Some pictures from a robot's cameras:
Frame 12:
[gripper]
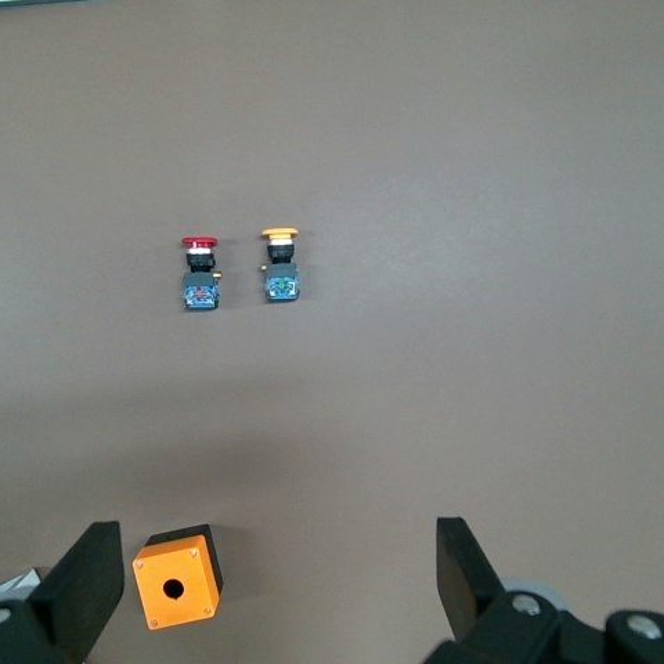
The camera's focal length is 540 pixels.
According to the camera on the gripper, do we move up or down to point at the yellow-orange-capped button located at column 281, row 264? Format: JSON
{"value": "up"}
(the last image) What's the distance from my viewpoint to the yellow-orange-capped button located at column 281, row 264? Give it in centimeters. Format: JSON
{"value_cm": 57.8}
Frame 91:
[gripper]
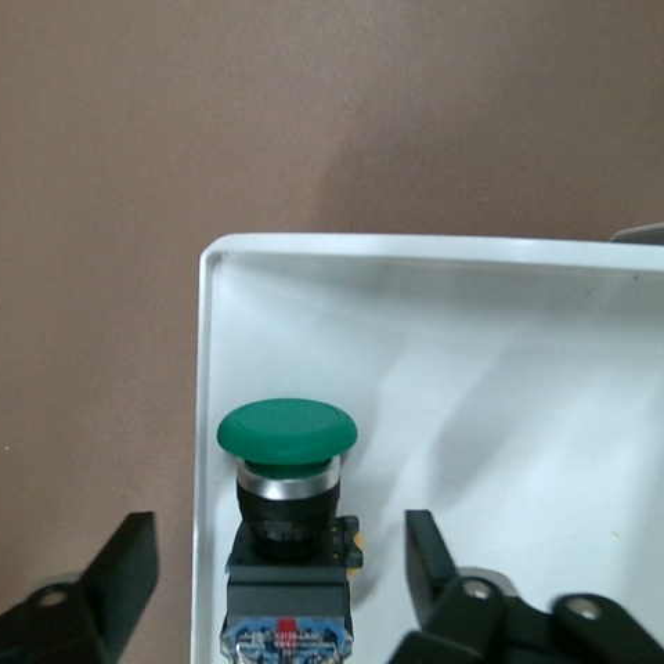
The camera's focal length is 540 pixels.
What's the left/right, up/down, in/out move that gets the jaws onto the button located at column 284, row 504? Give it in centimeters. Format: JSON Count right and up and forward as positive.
{"right_cm": 0.3, "up_cm": 2.1, "forward_cm": -2.8}
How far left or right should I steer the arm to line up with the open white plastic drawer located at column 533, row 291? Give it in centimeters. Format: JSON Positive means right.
{"right_cm": 7.1}
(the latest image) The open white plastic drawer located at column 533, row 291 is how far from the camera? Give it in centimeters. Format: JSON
{"value_cm": 14.8}
